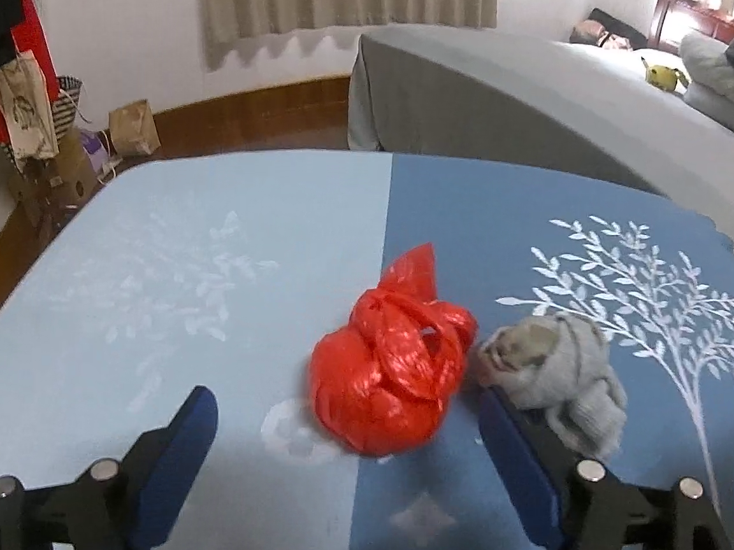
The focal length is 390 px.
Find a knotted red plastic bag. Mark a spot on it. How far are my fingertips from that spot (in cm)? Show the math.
Where the fingertips would meet: pixel (348, 395), depth ≈ 13.1 cm
Knotted red plastic bag: pixel (387, 377), depth ≈ 12.7 cm
Ahead = object depth - fingertip depth = 12.7 - 13.1 = -0.4 cm
Right of the fingertips ≈ 1.3 cm
Down from the fingertips ≈ -0.7 cm
Total distance = √(ahead² + right² + down²) = √((-0.4)² + 1.3² + (-0.7)²) = 1.5 cm
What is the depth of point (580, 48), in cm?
133.3
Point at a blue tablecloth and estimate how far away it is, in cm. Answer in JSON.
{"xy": [91, 320], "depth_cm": 19.7}
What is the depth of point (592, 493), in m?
0.061
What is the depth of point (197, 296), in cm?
20.8
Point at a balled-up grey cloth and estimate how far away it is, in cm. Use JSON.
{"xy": [560, 377], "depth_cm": 12.4}
